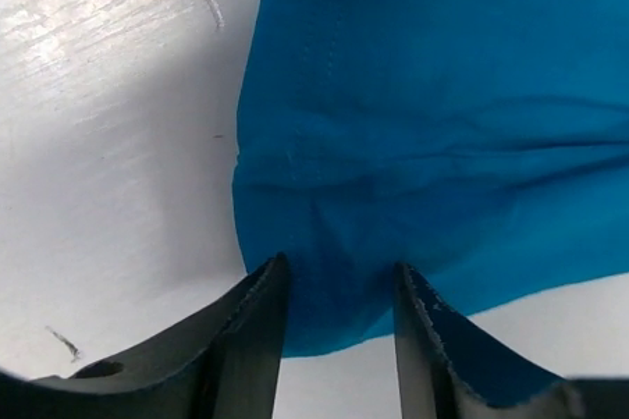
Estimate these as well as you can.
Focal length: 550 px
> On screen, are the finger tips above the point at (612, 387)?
Yes.
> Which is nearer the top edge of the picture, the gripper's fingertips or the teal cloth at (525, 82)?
The teal cloth at (525, 82).
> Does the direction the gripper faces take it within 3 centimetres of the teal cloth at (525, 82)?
No.
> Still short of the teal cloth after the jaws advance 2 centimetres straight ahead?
Yes.
